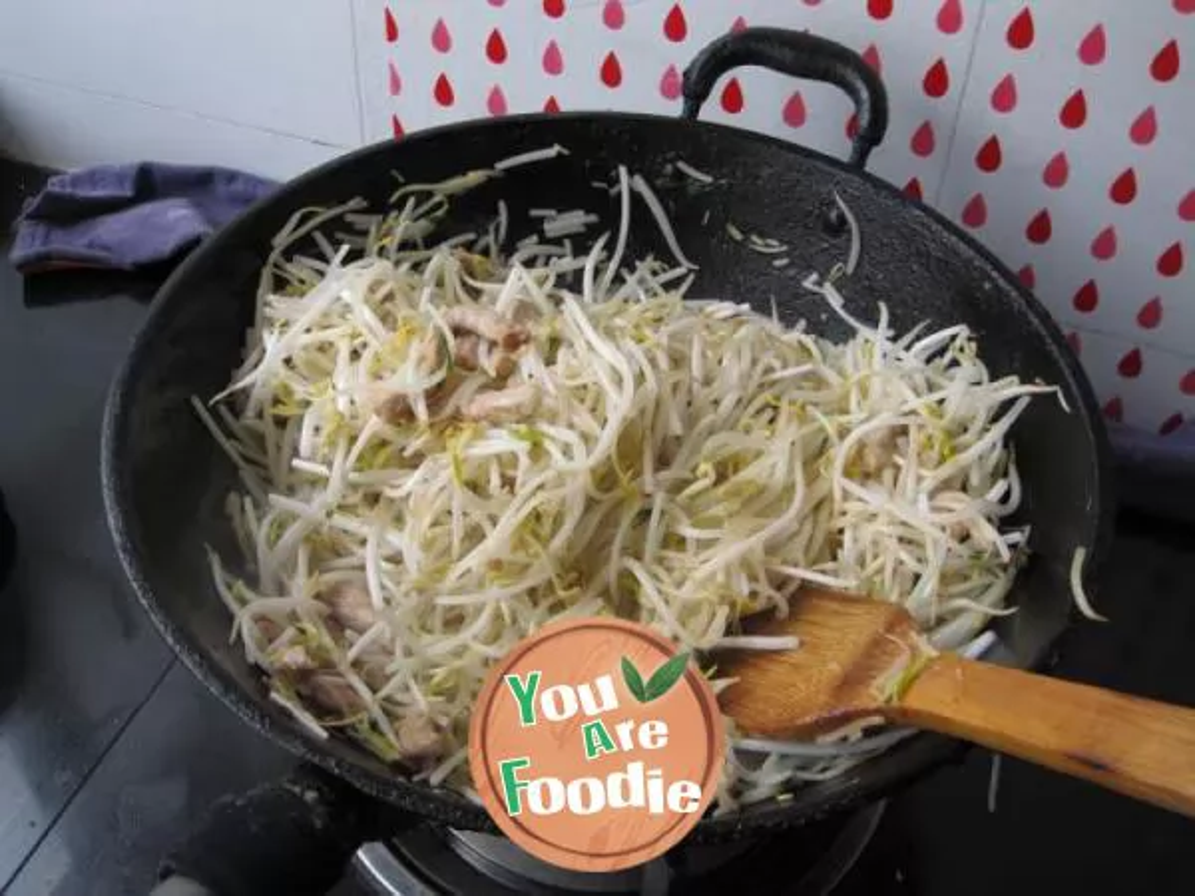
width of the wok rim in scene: 288 millimeters
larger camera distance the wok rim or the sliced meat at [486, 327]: the sliced meat
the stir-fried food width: 267 millimeters
